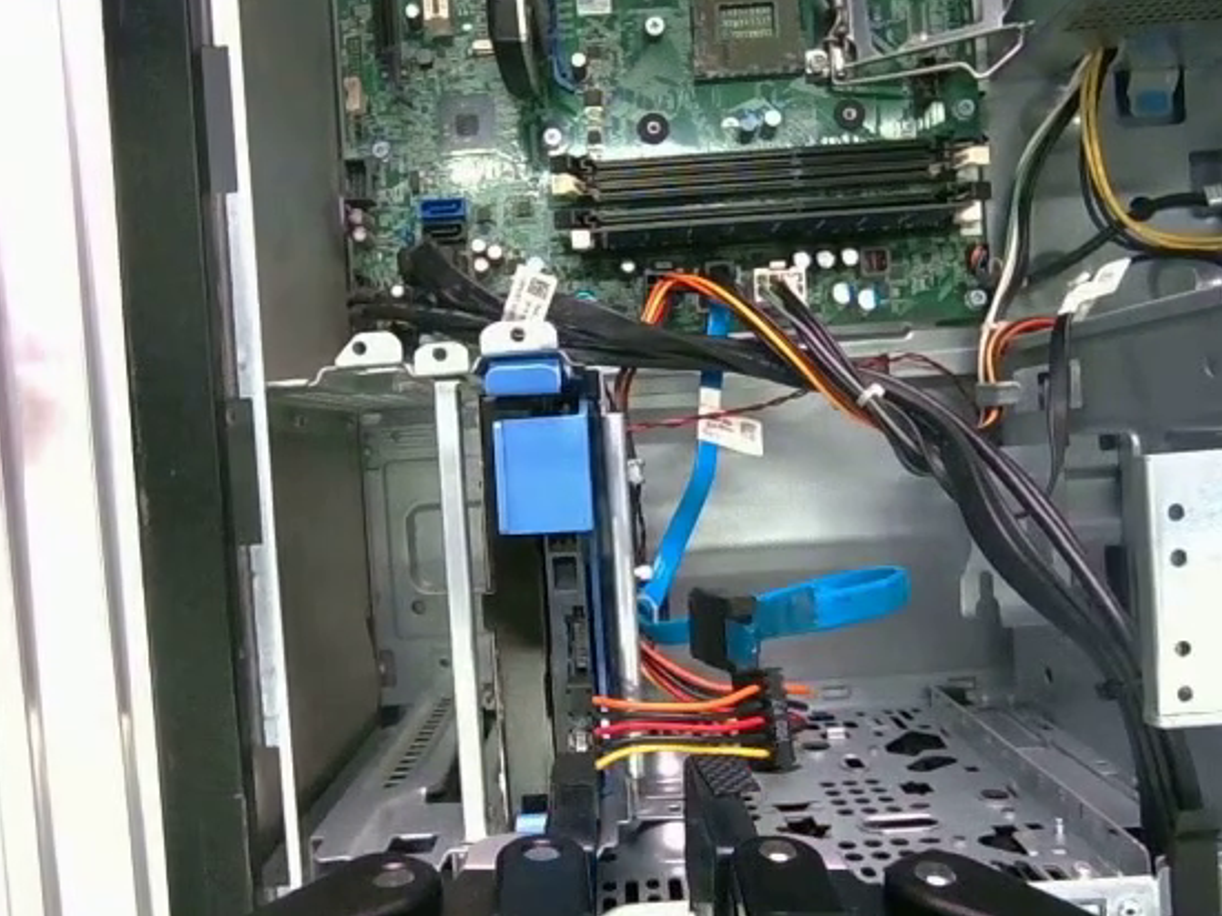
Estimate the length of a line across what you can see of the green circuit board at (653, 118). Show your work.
Physical size ≈ 24.5 cm
Edges: (344, 118), (981, 118)
Size in the image = 981 - 344 = 637 px
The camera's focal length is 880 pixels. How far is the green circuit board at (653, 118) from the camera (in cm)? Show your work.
Depth = focal length * physical size / size in the image = 880 * 24.5 / 637 = 33.8 cm
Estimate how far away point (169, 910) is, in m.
0.19
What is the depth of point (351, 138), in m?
0.34
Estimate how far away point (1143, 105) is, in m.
0.34
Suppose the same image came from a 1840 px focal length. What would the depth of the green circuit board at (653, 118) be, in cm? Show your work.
Depth = focal length * physical size / size in the image = 1840 * 24.5 / 637 = 70.8 cm
